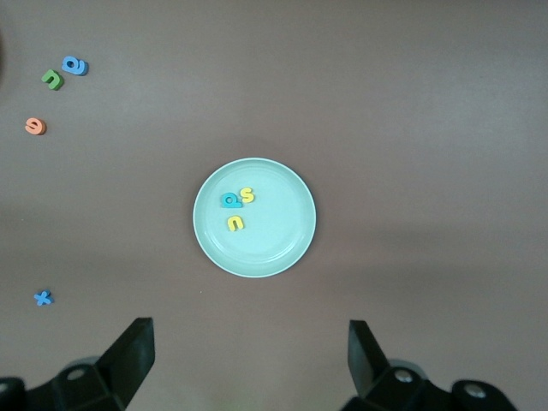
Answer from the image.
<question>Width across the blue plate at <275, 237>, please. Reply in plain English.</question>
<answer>About 19.9cm, judging by the image.</answer>
